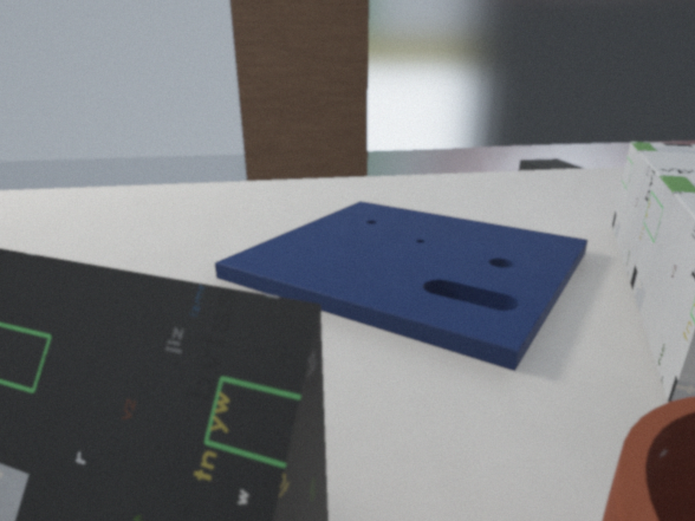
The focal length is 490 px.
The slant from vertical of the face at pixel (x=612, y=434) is 90°.
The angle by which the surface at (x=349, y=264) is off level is 0°.
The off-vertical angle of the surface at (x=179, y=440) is 36°.
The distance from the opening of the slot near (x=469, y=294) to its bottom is 1 cm.
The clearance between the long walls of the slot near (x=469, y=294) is 2 cm.
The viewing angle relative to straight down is 68°.
